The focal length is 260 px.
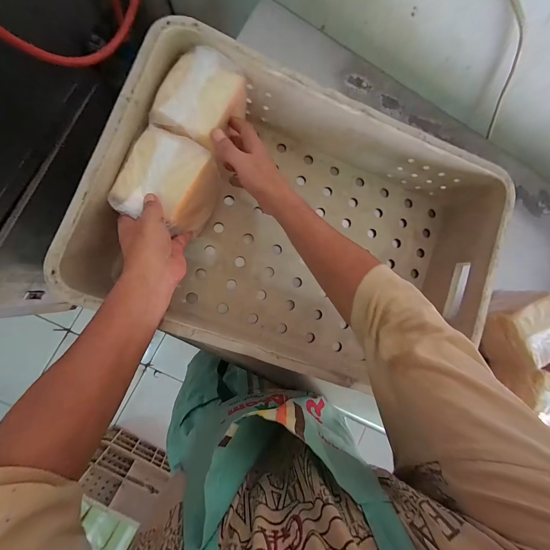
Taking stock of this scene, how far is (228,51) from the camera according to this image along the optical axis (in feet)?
1.21

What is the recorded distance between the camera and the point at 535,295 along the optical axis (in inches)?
19.24

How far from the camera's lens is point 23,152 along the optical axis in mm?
611

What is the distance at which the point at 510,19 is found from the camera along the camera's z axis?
443mm

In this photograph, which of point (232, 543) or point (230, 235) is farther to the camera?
point (230, 235)

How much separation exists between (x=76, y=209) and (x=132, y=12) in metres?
0.60

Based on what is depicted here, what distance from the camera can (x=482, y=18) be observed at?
46.5 cm

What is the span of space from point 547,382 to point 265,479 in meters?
0.52

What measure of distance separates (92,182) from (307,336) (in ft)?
1.37

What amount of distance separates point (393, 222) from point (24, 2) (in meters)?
0.82

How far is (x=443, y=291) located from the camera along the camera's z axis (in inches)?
18.97

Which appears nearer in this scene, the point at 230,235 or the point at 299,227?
the point at 299,227

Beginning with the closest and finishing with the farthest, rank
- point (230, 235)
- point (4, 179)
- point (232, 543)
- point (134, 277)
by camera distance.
point (232, 543) < point (134, 277) < point (230, 235) < point (4, 179)

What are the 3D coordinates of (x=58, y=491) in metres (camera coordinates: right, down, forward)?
(-0.181, 0.181, 0.215)

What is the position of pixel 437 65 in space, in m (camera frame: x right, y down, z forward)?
(0.353, -0.454, 0.559)

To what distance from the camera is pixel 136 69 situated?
0.34 meters

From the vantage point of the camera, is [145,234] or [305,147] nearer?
[145,234]

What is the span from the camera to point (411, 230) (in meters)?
0.54

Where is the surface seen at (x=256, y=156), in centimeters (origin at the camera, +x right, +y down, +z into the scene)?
(-2.5, -15.7, 34.1)

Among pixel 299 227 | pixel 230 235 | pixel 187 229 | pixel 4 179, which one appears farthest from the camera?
pixel 4 179

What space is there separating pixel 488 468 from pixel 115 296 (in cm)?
34.2

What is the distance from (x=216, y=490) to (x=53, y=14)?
89.0cm

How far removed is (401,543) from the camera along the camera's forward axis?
0.17 metres
